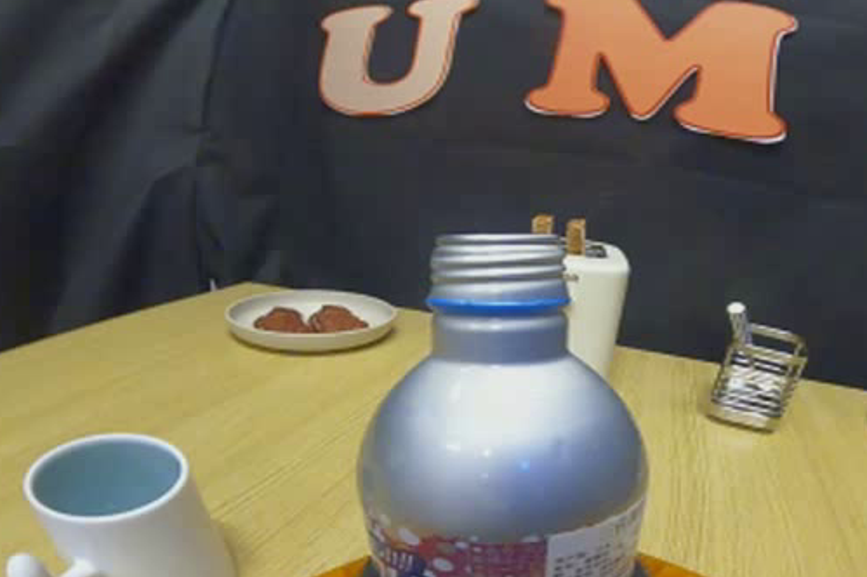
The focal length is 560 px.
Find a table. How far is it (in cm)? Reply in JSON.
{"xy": [840, 539], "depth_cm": 32.4}
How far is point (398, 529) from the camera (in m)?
0.11
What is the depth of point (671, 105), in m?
0.66
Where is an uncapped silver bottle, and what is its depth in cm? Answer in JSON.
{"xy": [501, 487], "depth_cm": 10.3}
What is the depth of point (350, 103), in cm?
82.9
